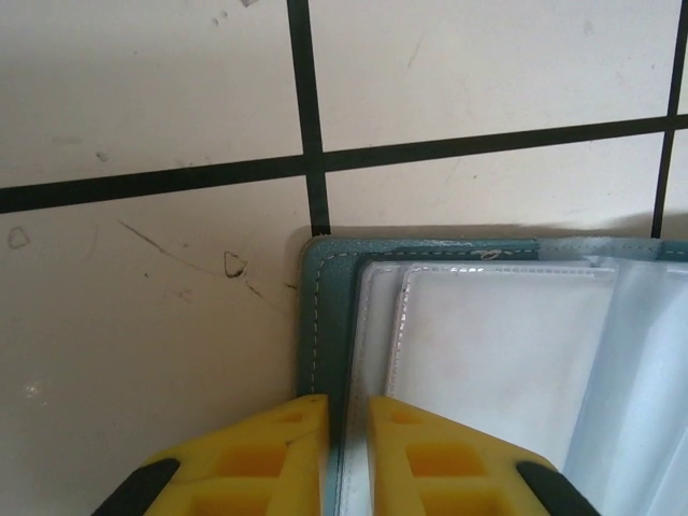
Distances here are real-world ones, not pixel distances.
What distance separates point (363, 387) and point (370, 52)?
0.069 metres

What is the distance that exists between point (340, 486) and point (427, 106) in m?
0.088

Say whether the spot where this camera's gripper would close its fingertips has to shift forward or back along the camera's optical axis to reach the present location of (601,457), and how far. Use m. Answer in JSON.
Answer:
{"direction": "forward", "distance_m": 0.030}

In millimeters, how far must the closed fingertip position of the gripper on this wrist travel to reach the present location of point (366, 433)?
7

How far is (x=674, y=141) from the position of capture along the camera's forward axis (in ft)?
0.378

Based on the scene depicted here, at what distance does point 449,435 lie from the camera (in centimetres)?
7.1

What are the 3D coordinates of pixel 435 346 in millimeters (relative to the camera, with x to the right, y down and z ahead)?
(21, 20, 97)

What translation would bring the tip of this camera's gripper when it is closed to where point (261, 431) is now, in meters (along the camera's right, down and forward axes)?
(-0.015, -0.005, -0.021)

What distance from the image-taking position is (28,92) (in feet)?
0.213

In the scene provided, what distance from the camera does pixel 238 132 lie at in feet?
0.252

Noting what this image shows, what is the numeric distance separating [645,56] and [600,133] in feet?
0.071

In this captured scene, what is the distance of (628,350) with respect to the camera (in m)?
0.116

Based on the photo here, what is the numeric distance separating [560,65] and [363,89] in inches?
1.94

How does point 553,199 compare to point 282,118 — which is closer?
point 282,118

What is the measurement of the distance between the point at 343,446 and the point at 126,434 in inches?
1.80

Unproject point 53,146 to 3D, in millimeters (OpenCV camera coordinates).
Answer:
(-46, -18, 68)

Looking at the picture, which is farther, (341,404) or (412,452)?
(341,404)

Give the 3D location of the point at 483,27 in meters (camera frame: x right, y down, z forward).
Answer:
(0.029, -0.049, 0.088)

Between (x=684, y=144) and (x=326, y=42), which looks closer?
(x=326, y=42)

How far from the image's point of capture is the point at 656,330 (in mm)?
117

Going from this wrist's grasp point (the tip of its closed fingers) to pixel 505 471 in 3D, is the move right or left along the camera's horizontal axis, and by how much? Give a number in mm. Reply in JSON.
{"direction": "right", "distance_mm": 22}

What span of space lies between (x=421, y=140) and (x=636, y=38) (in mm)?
63

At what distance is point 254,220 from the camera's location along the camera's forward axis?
8.2cm

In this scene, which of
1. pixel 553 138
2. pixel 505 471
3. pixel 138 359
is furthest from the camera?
pixel 553 138

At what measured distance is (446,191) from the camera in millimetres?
95

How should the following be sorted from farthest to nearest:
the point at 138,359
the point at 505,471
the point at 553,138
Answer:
1. the point at 553,138
2. the point at 138,359
3. the point at 505,471

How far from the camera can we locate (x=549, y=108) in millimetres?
99
